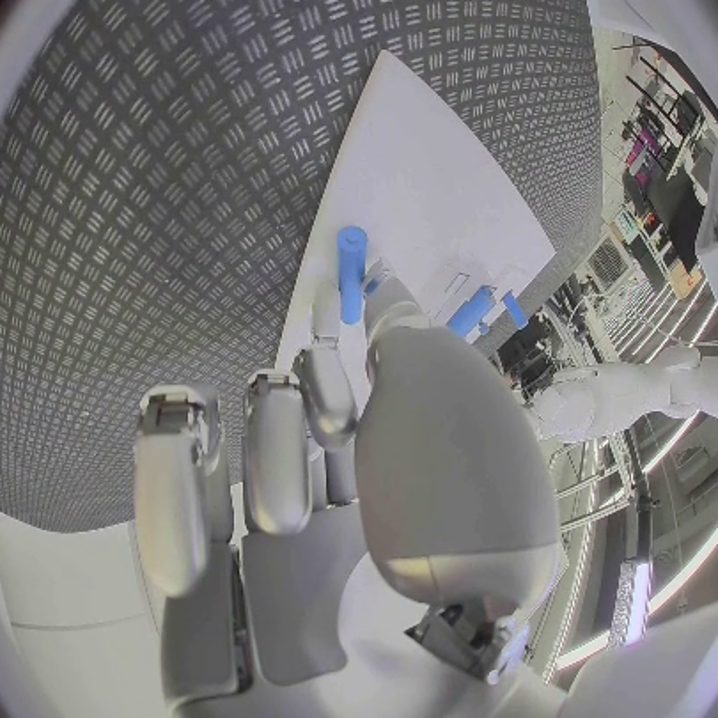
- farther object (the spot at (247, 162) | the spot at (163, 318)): the spot at (163, 318)
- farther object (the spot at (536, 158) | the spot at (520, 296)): the spot at (520, 296)
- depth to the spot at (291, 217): 4 inches
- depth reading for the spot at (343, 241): 4 inches
